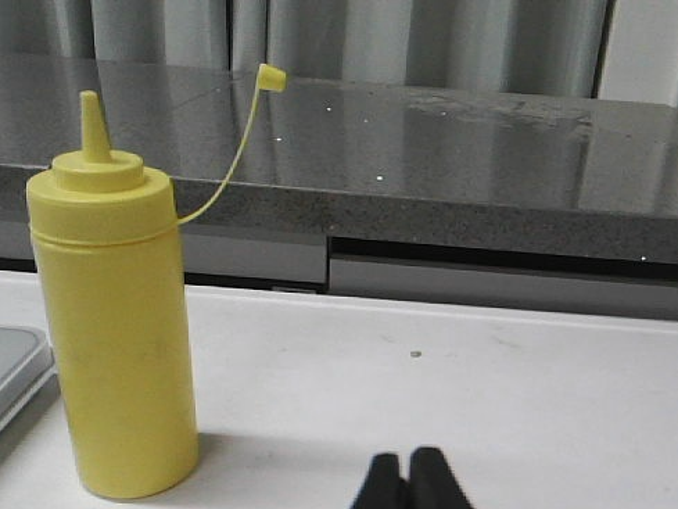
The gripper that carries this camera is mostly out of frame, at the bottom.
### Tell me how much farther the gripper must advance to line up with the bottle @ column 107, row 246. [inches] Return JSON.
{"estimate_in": 7.4}

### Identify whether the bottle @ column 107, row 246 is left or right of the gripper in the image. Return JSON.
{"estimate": "left"}

